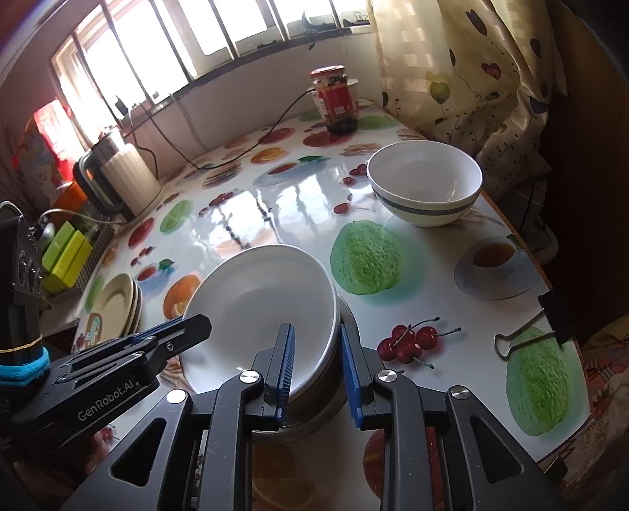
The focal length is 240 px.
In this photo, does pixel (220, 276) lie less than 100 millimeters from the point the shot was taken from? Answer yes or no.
no

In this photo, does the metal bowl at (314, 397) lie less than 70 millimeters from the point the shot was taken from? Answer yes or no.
no

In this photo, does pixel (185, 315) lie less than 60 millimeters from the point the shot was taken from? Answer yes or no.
no

